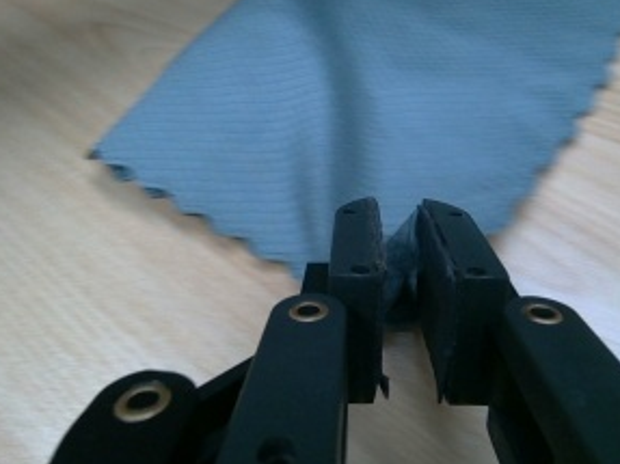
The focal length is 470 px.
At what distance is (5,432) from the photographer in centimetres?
11.7

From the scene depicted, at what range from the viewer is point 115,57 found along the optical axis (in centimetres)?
18.6

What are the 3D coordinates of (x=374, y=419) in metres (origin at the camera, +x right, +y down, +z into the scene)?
(0.014, 0.041, 0.102)

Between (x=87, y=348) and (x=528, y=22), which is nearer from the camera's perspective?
(x=87, y=348)

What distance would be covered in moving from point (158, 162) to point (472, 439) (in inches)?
4.23

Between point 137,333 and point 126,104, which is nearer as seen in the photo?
point 137,333

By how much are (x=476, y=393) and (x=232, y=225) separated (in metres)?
0.073

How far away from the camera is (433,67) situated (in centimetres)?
15.2

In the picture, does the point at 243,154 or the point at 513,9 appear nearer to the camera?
the point at 243,154

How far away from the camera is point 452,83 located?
147 mm

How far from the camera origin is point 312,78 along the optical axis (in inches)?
5.53

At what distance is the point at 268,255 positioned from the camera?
11.4cm

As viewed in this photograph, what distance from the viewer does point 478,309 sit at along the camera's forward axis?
0.228ft

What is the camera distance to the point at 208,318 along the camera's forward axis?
0.401ft

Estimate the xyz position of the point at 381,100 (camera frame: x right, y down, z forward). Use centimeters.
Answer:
(2.3, -4.2, 14.7)

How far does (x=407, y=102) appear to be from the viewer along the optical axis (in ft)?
0.478

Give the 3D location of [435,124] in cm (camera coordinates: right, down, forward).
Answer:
(3.8, -3.3, 14.0)

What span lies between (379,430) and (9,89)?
0.590 ft

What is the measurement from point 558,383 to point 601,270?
7.1 centimetres

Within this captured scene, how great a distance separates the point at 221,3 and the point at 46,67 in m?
0.071

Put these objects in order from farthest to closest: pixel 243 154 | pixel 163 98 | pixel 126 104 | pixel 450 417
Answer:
pixel 126 104, pixel 163 98, pixel 243 154, pixel 450 417

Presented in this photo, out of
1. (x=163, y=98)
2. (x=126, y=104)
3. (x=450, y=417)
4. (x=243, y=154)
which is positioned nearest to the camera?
(x=450, y=417)

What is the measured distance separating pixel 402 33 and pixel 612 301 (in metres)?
0.111
